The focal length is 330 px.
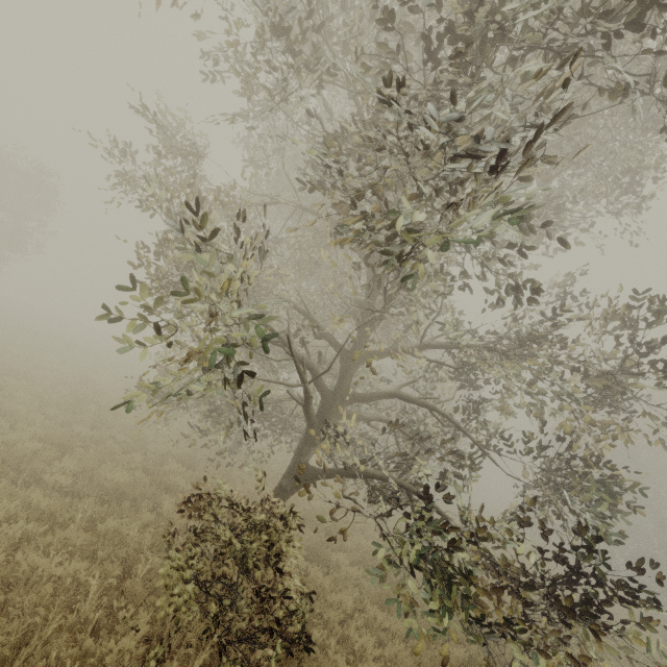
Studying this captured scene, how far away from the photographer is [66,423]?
11133 mm

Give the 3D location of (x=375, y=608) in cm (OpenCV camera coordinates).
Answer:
(92, 600, 728)

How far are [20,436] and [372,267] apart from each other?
380 inches

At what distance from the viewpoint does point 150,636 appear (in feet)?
16.3

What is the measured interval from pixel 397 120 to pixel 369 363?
3027mm

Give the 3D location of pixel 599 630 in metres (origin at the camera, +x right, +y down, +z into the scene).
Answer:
(3.32, 3.70, 4.16)

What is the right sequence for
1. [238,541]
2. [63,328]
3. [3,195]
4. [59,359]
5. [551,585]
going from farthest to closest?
[63,328] > [3,195] > [59,359] > [551,585] > [238,541]

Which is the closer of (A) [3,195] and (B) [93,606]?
(B) [93,606]

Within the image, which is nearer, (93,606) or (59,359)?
(93,606)

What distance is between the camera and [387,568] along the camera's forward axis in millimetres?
5453

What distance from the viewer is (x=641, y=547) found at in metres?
25.7

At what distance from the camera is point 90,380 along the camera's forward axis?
1761 cm

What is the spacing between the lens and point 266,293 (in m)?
9.63

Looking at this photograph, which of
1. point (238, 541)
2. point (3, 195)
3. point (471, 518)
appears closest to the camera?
point (238, 541)

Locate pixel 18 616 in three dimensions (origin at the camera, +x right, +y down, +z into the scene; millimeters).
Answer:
(-4151, 3725, 4391)

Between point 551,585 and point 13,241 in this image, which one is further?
point 13,241

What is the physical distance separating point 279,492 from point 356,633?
10.2 feet

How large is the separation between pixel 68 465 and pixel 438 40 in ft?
34.3

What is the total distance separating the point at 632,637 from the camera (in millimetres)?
4500

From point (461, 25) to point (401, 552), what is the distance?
6090mm

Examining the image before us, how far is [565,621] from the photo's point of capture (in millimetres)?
4355

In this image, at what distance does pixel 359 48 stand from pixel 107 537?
9.51 metres

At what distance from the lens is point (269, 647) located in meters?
4.23
